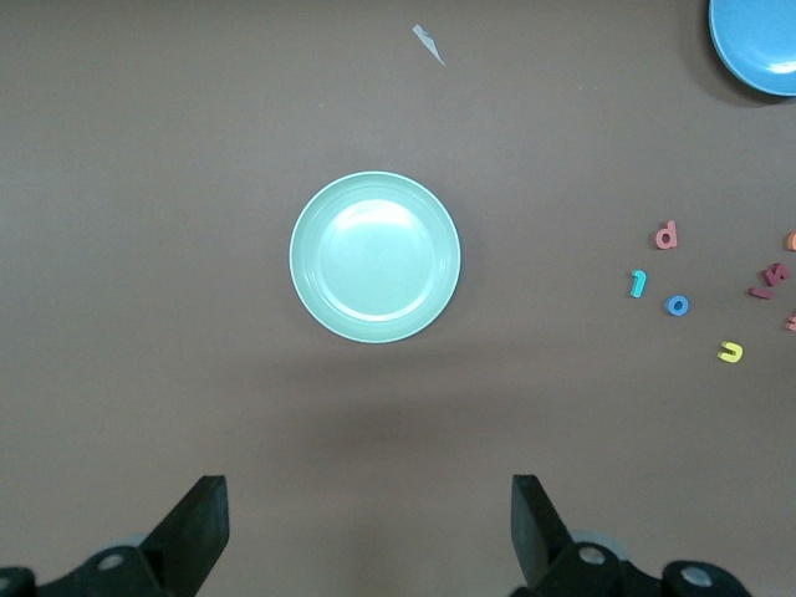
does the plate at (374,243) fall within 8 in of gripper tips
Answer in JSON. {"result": false}
